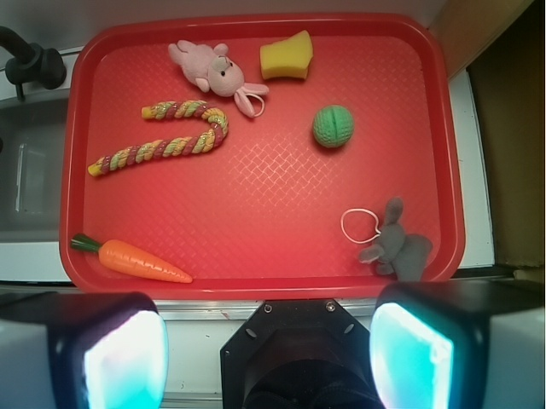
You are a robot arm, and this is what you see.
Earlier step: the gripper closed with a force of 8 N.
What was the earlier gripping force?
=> 8 N
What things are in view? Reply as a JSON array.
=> ["red tray", "pink plush animal", "yellow sponge-like block", "green ball", "striped rope", "toy carrot", "grey plush mouse", "sink", "black faucet", "gripper"]
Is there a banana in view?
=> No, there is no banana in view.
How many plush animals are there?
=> There are two plush animals.
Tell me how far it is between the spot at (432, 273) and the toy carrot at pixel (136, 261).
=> 11.8 inches
